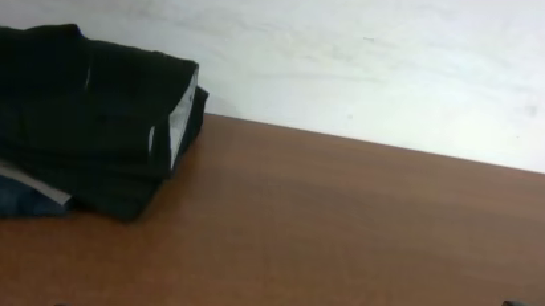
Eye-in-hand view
depth of pixel (353, 54)
A: 0.593 metres B: 0.284 metres

A

depth of pixel (84, 153)
A: 0.243 metres B: 0.157 metres C: 0.101 metres D: 0.377 metres

D

depth of pixel (283, 76)
A: 0.606 metres B: 1.050 metres C: 0.202 metres D: 0.350 metres

A

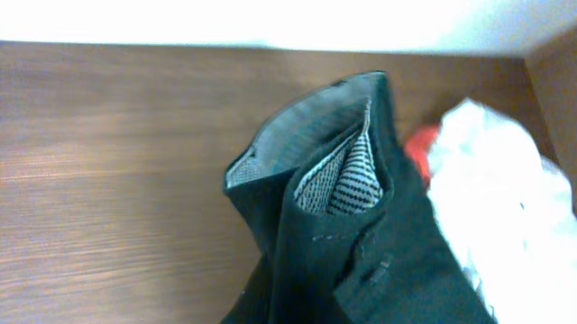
depth of pixel (290, 34)
A: 0.187 metres B: 0.100 metres C: 0.349 metres D: 0.054 metres

C

depth of pixel (92, 113)
A: 0.450 metres B: 0.301 metres

B

depth of pixel (209, 280)
A: 0.176 metres B: 0.284 metres

B

